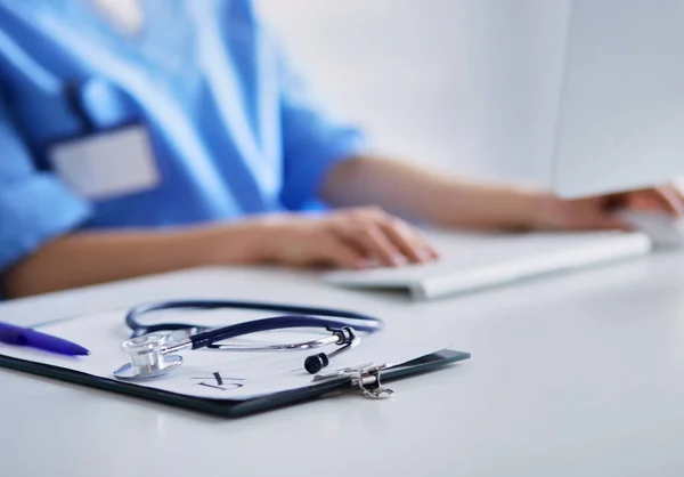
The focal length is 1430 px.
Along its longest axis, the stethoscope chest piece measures 4.5 centimetres.
